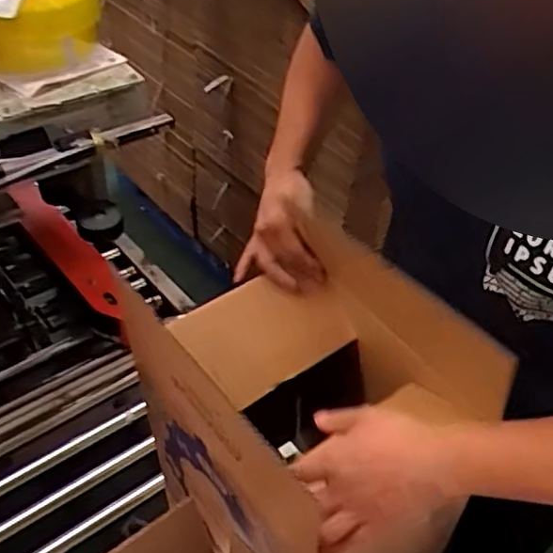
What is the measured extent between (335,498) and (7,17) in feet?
3.03

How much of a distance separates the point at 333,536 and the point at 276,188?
17.32 inches

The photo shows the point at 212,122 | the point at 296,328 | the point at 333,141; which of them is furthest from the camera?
the point at 212,122

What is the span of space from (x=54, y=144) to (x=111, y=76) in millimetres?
192

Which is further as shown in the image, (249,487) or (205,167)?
(205,167)

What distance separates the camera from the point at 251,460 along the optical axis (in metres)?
0.59

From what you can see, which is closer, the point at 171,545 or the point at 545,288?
the point at 545,288

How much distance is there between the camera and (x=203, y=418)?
632 mm

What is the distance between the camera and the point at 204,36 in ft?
5.62

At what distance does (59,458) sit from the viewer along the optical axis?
46.42 inches

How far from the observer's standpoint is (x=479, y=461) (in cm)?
51.8

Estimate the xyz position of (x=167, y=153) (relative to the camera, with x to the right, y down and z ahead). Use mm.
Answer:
(-321, -362, 2021)

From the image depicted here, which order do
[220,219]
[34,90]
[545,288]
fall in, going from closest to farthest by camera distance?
[545,288] → [34,90] → [220,219]

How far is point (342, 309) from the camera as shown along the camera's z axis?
2.798ft

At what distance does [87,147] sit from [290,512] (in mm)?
729

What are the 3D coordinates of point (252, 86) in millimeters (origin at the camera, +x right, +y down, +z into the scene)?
(-55, -445, 1599)

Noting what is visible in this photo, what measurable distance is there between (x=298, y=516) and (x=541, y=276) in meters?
0.30

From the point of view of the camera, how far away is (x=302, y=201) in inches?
32.17

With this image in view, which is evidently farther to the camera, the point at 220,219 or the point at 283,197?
the point at 220,219

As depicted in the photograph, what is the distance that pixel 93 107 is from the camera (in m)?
1.16

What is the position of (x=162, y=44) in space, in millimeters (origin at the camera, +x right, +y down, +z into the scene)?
(-306, -622, 1856)

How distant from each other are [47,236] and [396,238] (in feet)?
2.71

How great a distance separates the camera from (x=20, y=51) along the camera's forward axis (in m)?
1.13
